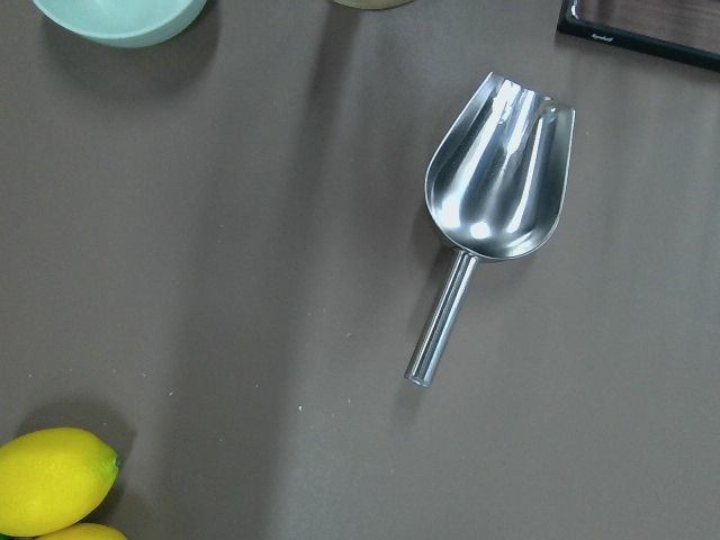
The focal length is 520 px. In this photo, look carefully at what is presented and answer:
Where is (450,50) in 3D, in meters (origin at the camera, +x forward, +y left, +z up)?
(0.405, -0.069, 0.170)

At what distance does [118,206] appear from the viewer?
39.7 centimetres

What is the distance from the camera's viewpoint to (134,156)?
39.9 centimetres

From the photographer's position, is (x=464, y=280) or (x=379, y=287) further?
(x=379, y=287)

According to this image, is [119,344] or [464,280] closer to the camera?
[464,280]

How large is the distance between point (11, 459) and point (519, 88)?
0.432 metres

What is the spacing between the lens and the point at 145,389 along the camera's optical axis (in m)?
0.390

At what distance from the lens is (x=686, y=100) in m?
0.405

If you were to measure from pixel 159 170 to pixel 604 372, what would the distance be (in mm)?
373

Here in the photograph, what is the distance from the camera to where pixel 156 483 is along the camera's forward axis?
0.387 m

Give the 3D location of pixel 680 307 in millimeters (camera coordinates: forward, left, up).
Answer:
(397, -243, -30)

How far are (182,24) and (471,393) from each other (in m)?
0.345

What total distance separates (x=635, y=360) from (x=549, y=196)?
14.5 cm

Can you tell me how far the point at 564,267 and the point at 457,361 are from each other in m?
0.109

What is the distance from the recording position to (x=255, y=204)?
1.306ft

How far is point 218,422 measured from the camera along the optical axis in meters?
0.389

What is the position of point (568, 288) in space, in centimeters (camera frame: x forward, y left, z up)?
(39.7, -15.8, -1.5)

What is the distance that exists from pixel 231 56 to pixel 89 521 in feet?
1.203

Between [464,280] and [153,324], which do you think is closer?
[464,280]

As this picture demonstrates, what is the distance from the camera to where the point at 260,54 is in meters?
0.404

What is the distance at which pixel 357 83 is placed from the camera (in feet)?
1.323
